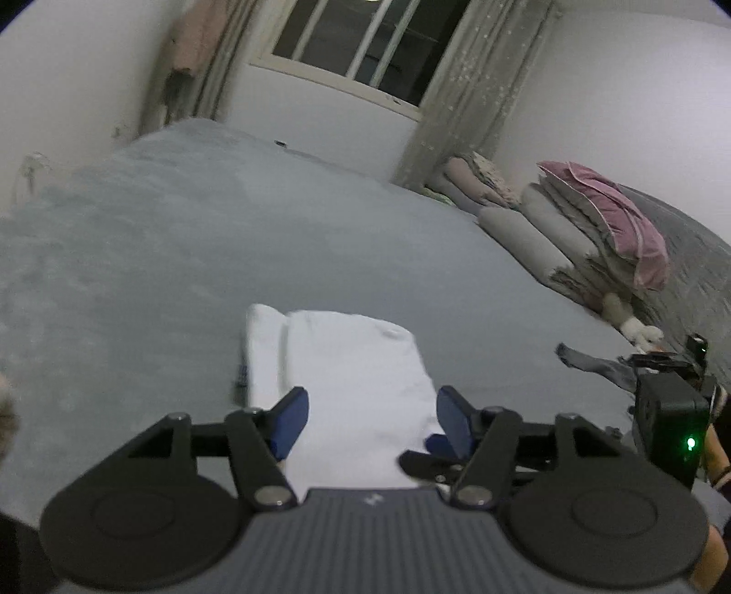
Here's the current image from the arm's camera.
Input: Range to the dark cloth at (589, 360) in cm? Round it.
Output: 65 cm
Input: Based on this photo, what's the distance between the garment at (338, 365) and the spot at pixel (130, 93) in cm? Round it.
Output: 235 cm
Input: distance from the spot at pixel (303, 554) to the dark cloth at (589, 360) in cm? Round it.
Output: 78 cm
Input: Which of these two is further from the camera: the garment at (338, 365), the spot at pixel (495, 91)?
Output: the spot at pixel (495, 91)
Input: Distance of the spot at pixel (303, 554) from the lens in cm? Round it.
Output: 4 cm
